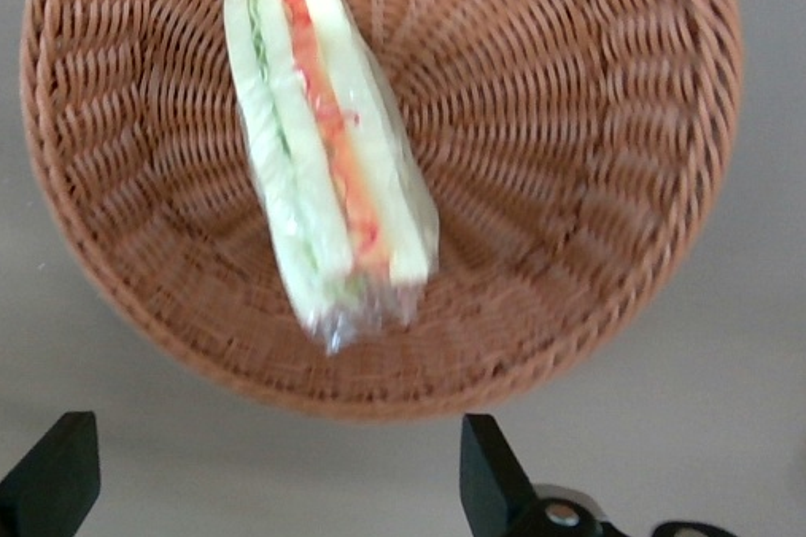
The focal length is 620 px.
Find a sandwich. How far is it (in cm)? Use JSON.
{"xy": [328, 161], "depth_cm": 21.0}
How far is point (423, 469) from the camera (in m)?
0.393
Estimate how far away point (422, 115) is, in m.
0.292
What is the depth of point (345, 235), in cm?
20.1
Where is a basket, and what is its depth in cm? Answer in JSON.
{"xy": [582, 151], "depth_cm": 29.2}
